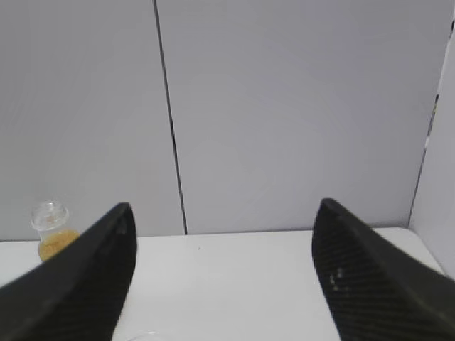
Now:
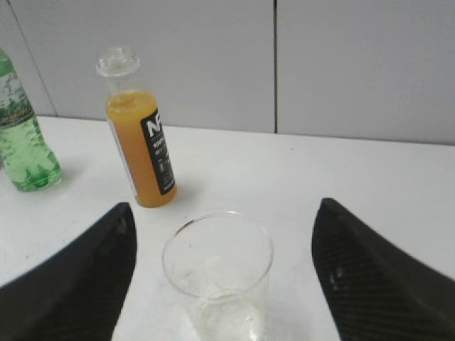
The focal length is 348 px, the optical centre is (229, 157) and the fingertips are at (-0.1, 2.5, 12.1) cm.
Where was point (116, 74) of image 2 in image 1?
[49, 228]
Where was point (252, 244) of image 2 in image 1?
out of view
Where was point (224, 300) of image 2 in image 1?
out of view
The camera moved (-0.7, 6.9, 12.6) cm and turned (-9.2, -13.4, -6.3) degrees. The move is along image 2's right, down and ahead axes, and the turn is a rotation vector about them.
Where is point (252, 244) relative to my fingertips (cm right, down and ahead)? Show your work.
Match in image 1: out of view, so can't triangulate
Depth by eye ≈ 26.2 cm
Right of the camera = (x − centre x) × depth ÷ focal length = (252 − 229) × 26.2 ÷ 348 = 1.7 cm
Down from the camera = (y − centre y) × depth ÷ focal length = (244 − 157) × 26.2 ÷ 348 = 6.5 cm
From the fingertips = (right, down, depth) − fingertips = (1.7, 6.5, 26.2) − (-0.1, 2.5, 12.1) = (1.8, 4.0, 14.1) cm
Is that point where the fingertips would close? no
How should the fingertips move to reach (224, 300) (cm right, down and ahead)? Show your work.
Match in image 1: out of view, so can't triangulate
Depth by eye ≈ 20.0 cm
Right of the camera = (x − centre x) × depth ÷ focal length = (224 − 229) × 20.0 ÷ 348 = -0.3 cm
Down from the camera = (y − centre y) × depth ÷ focal length = (300 − 157) × 20.0 ÷ 348 = 8.2 cm
From the fingertips = (right, down, depth) − fingertips = (-0.3, 8.2, 20.0) − (-0.1, 2.5, 12.1) = (-0.2, 5.7, 7.9) cm
Is that point where the fingertips would close? no
